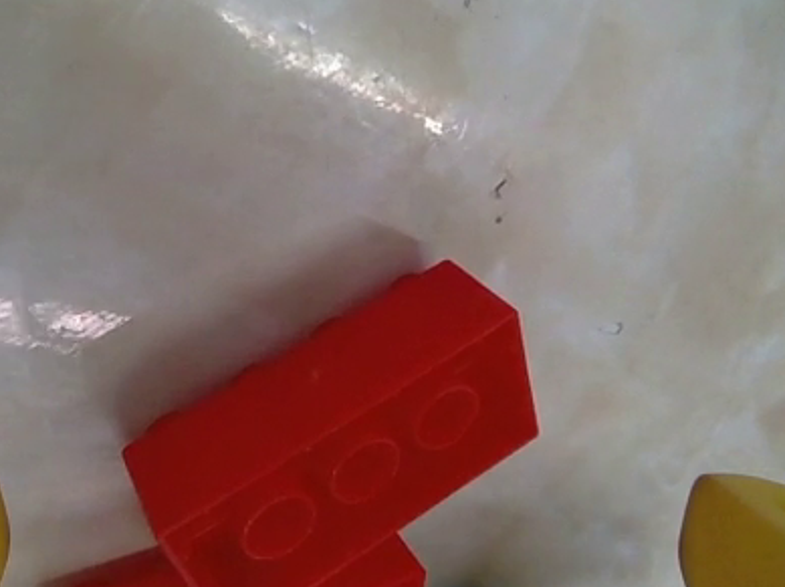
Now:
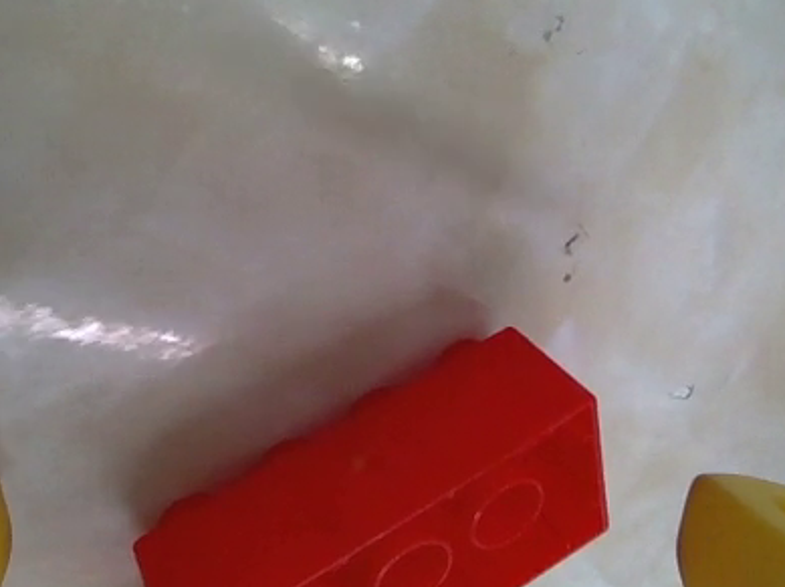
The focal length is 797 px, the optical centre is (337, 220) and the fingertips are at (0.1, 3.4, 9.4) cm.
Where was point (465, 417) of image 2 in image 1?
[407, 333]
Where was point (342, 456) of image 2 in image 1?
[302, 370]
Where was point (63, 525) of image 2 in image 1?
[61, 436]
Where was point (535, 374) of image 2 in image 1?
[467, 296]
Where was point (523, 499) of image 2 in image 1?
[460, 404]
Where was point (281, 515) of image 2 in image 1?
[250, 419]
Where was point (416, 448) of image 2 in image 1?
[365, 360]
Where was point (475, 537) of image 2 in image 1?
[419, 438]
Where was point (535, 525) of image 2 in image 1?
[473, 429]
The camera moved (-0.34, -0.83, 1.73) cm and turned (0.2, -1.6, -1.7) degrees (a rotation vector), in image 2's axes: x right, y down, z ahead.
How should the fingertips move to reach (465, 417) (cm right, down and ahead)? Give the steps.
Same point in image 1: (407, 333)
Lens distortion: small
Corrected for the turn = (407, 333) rotated by (-0.2, 1.6, 1.7) degrees = (426, 339)
Parallax in y = 339 − 417 = -78 px
Pixels from centre = 339 − 220 = 119 px
Depth = (focal length × move down − pixels from centre × move ahead) / parallax = (797 × (-0.83) − 119 × 1.73) / (-78) = (-661.51 − 205.87) / (-78) = -867.38 / (-78) = 11.1 cm
Right of the camera = (x − centre x) × depth / focal length = (465 − 337) × 11.1 / 797 = 1.8 cm
Down from the camera = (y − centre y) × depth / focal length = (417 − 220) × 11.1 / 797 = 2.7 cm
From the fingertips = (right, down, depth) − fingertips = (1.8, 2.7, 11.1) − (0.1, 3.4, 9.4) = (1.7, -0.7, 1.7) cm
Between the fingers? no
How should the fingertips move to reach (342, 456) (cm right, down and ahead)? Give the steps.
Same point in image 1: (302, 370)
Lens distortion: small
Corrected for the turn = (302, 370) rotated by (-0.2, 1.6, 1.7) degrees = (320, 372)
Parallax in y = 372 − 456 = -84 px
Pixels from centre = 372 − 220 = 152 px
Depth = (focal length × move down − pixels from centre × move ahead) / parallax = (797 × (-0.83) − 152 × 1.73) / (-84) = (-661.51 − 262.96) / (-84) = -924.47 / (-84) = 11.0 cm
Right of the camera = (x − centre x) × depth / focal length = (342 − 337) × 11.0 / 797 = 0.1 cm
Down from the camera = (y − centre y) × depth / focal length = (456 − 220) × 11.0 / 797 = 3.3 cm
From the fingertips = (right, down, depth) − fingertips = (0.1, 3.3, 11.0) − (0.1, 3.4, 9.4) = (0.0, -0.1, 1.6) cm
Between the fingers? no
